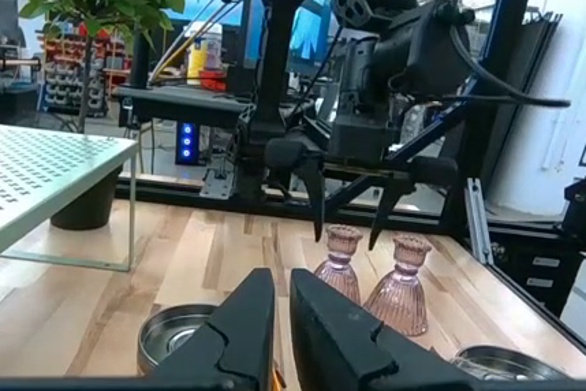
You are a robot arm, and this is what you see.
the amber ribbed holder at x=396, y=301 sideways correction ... Right: 0.142 metres.
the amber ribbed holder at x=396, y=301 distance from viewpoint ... 0.436 metres.
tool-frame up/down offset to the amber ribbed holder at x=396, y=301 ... Down: 0.178 metres.
